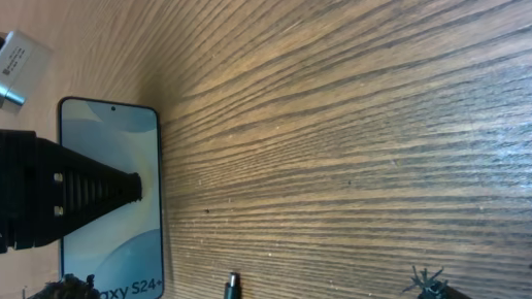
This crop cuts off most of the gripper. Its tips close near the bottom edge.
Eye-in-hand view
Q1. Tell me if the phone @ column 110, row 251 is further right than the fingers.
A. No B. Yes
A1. A

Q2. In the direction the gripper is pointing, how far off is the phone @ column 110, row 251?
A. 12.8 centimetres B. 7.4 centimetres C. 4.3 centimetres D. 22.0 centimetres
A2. A

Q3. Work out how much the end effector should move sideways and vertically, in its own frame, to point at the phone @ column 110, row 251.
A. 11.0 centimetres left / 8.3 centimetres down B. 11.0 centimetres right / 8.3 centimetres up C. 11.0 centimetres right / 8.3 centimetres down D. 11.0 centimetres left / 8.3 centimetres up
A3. A

